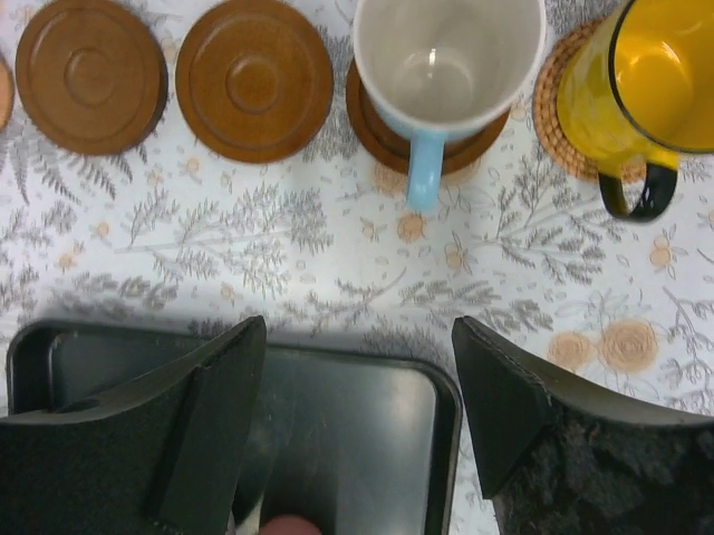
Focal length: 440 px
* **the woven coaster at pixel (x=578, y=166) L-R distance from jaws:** 0.14 m to the right
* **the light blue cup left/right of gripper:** right
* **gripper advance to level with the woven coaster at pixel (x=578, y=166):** 0.16 m
